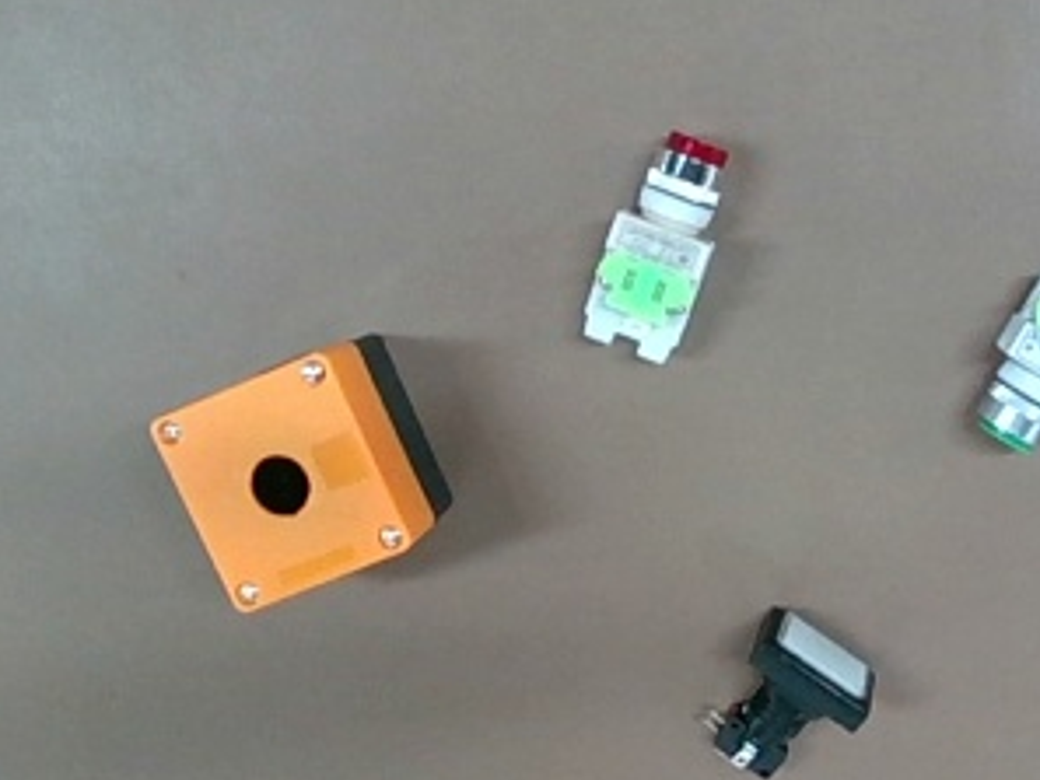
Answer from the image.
From this photo, how wide is the orange box? 8.7cm.
What depth would a depth sensor at the camera report for the orange box? 49.0cm.
